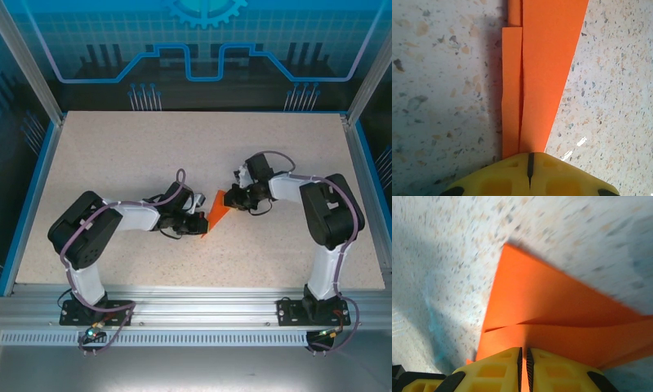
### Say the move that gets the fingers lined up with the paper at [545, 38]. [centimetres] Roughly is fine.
right 1 and up 5

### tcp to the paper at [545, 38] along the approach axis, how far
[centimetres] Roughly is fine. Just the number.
2

